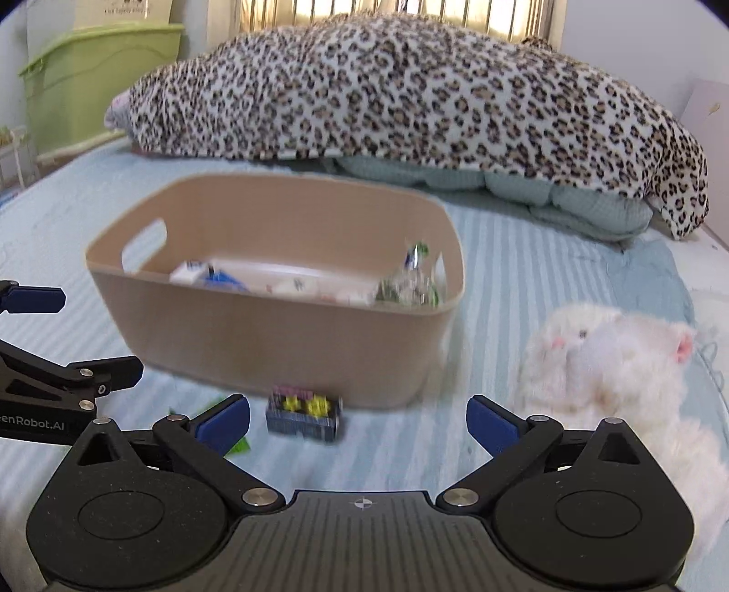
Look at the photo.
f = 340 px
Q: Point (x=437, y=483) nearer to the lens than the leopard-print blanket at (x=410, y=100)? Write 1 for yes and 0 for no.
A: 1
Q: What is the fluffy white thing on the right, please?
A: A plush toy
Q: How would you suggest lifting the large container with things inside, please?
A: Keep it level, holding its handles or rim
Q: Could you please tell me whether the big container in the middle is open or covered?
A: Open at the top
